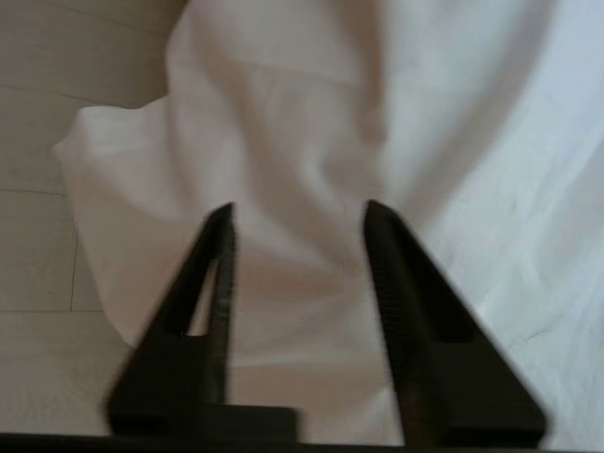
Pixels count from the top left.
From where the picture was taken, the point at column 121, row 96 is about 77.2 cm away.
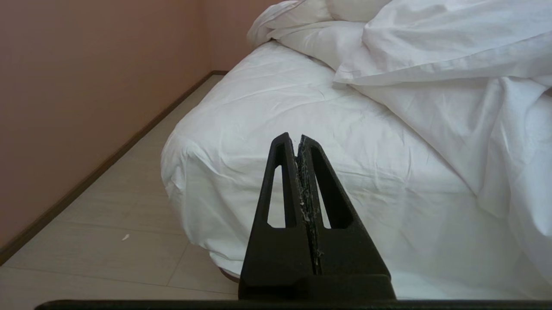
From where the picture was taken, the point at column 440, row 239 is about 43.9 cm away.
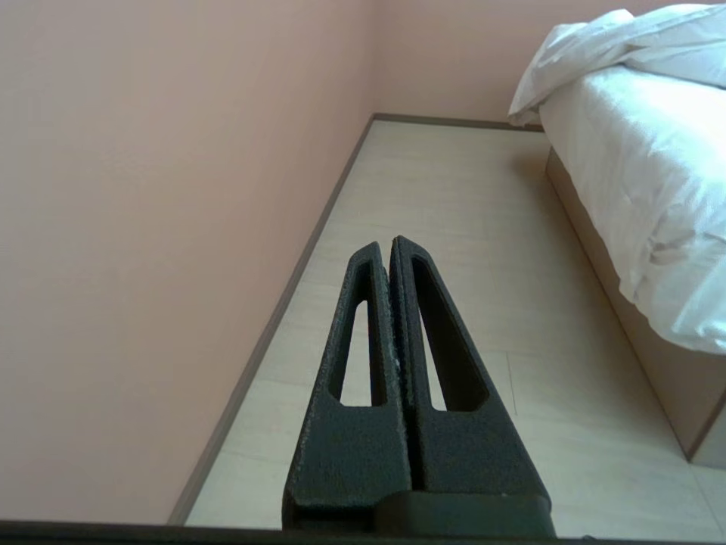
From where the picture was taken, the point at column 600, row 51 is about 127.5 cm away.
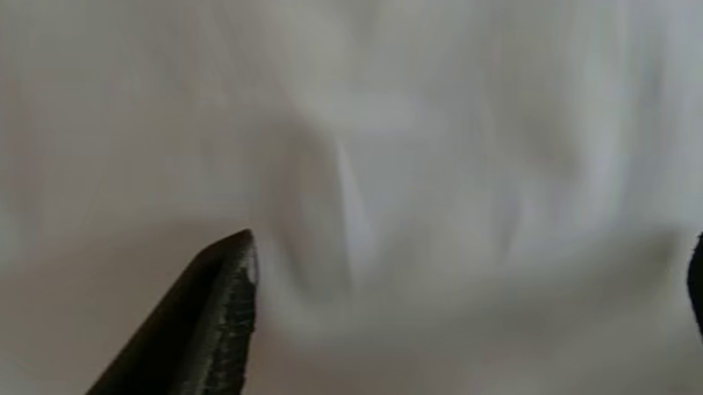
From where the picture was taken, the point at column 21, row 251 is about 13.9 cm away.
